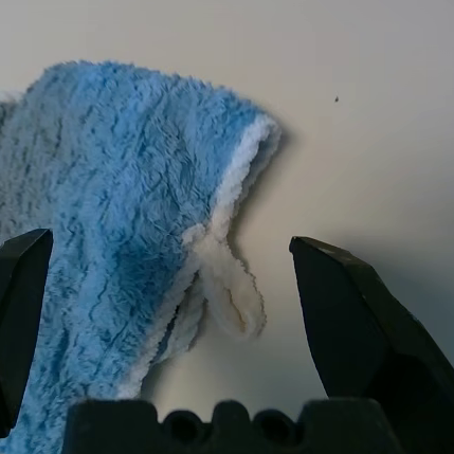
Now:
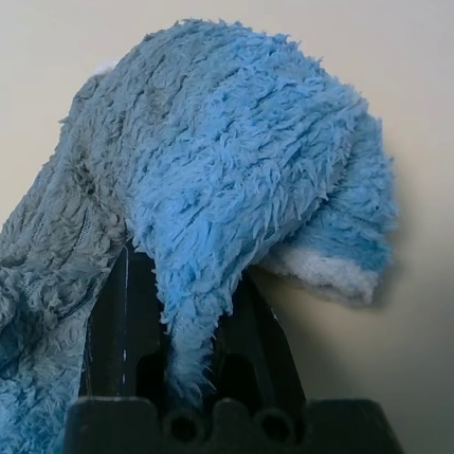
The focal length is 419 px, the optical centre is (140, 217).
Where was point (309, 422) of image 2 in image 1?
on the gripper
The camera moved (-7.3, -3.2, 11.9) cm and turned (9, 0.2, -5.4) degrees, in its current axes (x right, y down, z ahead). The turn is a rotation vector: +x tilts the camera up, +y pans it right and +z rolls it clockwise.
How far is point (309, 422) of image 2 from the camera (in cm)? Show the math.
Same point in image 1: it moves with the camera, so can't triangulate
Depth ≈ 6.1 cm
